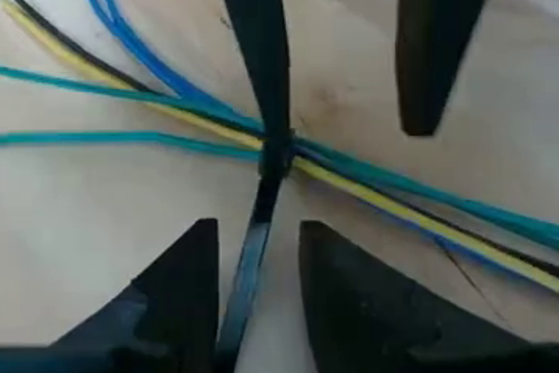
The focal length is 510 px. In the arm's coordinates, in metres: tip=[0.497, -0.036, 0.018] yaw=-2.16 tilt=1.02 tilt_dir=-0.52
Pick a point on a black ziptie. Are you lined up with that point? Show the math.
Black ziptie: pixel (252, 250)
Spot straight below the gripper: (261, 263)
Offset right in the picture: about -0.001 m
Offset up in the picture: about 0.004 m
Picture right, in the arm's axes = (cos(yaw), sin(yaw)) = (cos(-2.16), sin(-2.16)) = (-0.556, -0.831)
Picture up, in the arm's axes = (-sin(yaw), cos(yaw)) = (0.831, -0.556)
Move = offset right * picture right + offset up * picture up = -0.001 * (-0.556, -0.831) + 0.004 * (0.831, -0.556) = (0.004, -0.001) m
New position = tip + move = (0.497, -0.036) + (0.004, -0.001) = (0.501, -0.037) m
Distance to move = sqrt(0.004^2 + (-0.001)^2) = 0.004 m
Lined up (within 0.02 m)? 0.004 < 0.02, so yes
